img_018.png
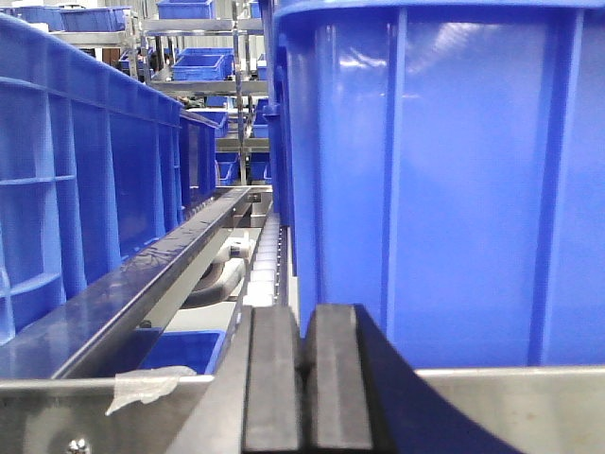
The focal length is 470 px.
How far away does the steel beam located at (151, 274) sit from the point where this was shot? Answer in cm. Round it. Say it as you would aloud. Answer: Thirty-six centimetres.
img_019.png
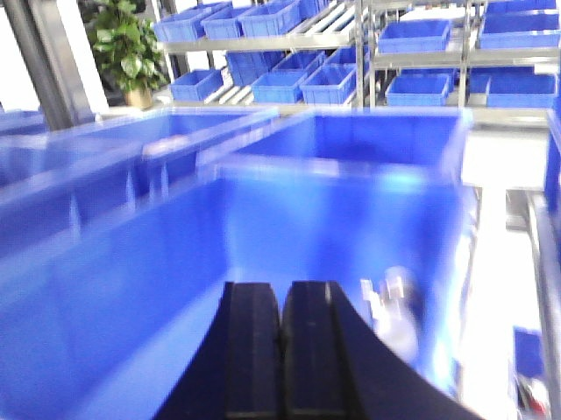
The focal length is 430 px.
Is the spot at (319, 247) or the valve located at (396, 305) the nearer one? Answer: The valve located at (396, 305).
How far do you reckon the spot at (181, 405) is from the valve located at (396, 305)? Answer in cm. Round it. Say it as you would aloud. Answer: Forty-five centimetres.
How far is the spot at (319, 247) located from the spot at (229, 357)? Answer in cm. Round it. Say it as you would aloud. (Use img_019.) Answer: Forty-eight centimetres.
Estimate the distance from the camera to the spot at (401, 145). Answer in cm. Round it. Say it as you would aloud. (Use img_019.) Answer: Ninety-one centimetres.
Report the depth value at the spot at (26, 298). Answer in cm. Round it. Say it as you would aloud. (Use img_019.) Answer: Thirty-six centimetres.
